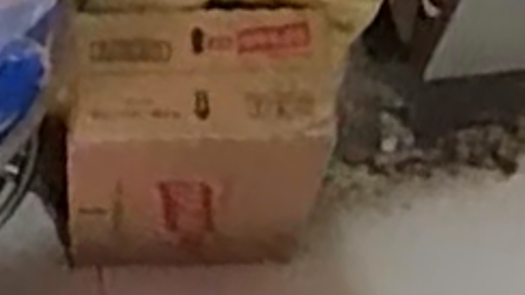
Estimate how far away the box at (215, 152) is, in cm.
141.3
